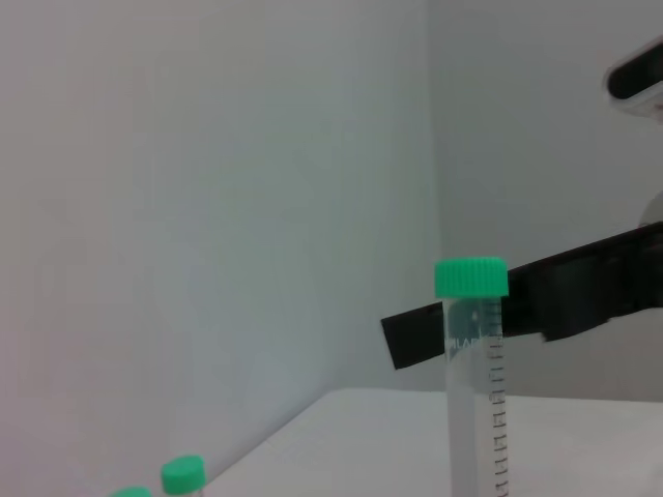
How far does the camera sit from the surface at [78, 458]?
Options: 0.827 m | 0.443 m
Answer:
0.443 m
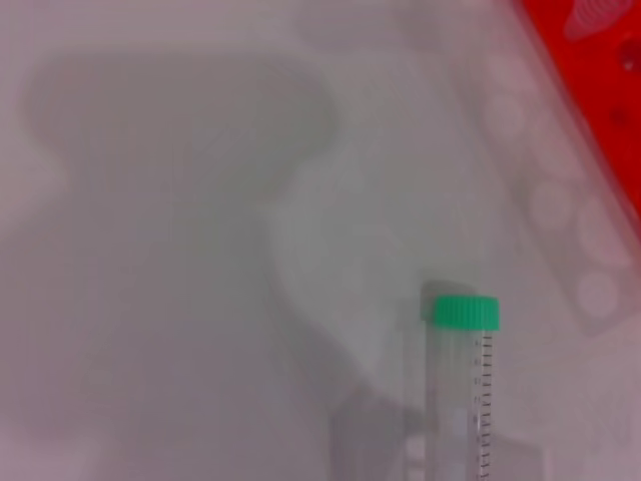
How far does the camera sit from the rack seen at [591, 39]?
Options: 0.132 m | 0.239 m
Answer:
0.239 m
